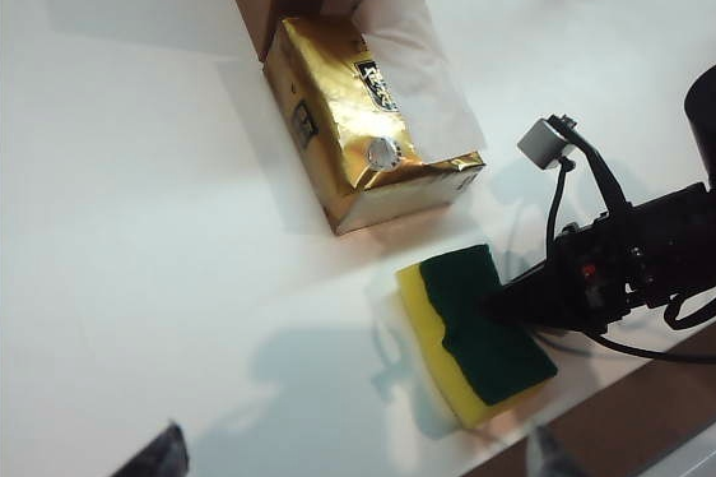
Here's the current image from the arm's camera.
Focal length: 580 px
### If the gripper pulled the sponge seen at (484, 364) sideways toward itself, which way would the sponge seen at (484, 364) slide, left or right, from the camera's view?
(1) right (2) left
(2) left

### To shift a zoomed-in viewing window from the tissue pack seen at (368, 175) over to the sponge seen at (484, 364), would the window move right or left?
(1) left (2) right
(2) right

